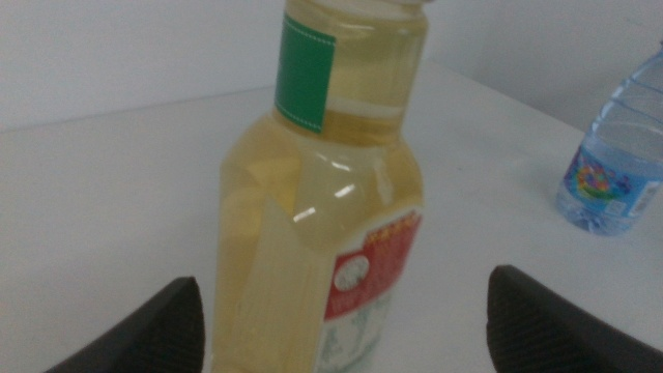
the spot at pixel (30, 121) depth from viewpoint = 38.1 centimetres
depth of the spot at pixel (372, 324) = 17.1 centimetres
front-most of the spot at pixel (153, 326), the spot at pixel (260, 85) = The spot at pixel (153, 326)
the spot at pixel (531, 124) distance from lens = 61.5 centimetres
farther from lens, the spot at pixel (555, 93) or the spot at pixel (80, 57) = The spot at pixel (555, 93)
